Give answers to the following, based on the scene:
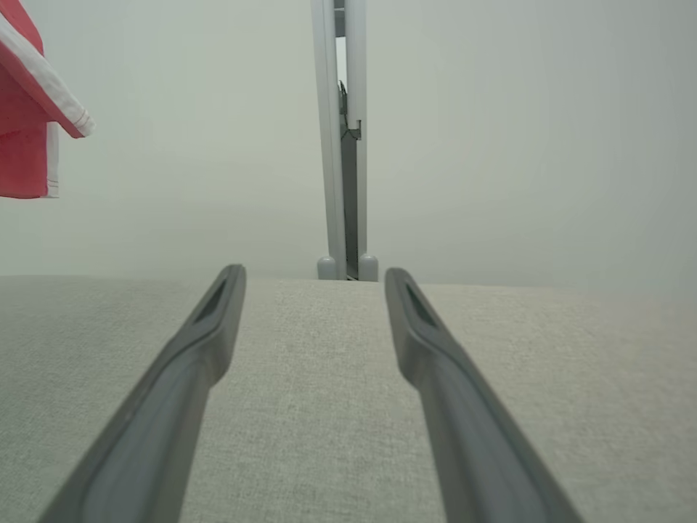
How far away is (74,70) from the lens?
1.970 feet

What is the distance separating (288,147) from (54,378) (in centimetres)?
50.5

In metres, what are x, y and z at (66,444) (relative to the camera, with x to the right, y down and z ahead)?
(-0.177, 0.116, 0.203)

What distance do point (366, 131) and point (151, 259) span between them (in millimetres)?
546

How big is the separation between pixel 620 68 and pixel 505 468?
0.71 meters

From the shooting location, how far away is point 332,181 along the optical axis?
2.195 ft

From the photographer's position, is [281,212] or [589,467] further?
[281,212]

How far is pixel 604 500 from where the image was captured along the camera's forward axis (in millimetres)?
178

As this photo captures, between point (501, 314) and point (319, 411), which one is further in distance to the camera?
point (501, 314)

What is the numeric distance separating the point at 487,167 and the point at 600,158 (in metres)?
0.18

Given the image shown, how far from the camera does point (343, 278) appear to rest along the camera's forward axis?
0.76 meters

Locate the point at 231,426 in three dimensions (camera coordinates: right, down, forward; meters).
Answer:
(-0.073, 0.103, 0.216)

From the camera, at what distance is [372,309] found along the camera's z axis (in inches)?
13.61

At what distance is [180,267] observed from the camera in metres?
0.77

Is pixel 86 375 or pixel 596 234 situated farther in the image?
pixel 596 234

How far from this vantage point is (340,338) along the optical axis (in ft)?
0.97

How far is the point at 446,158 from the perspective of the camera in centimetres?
63.7

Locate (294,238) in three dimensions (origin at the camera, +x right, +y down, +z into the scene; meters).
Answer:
(-0.112, -0.047, 0.721)

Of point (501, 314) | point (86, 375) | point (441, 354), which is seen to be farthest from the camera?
point (501, 314)

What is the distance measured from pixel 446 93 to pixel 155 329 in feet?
1.82

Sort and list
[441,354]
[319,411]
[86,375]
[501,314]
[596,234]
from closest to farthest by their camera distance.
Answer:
[441,354]
[319,411]
[86,375]
[501,314]
[596,234]

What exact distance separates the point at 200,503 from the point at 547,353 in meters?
0.26

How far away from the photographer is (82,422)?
0.716 ft
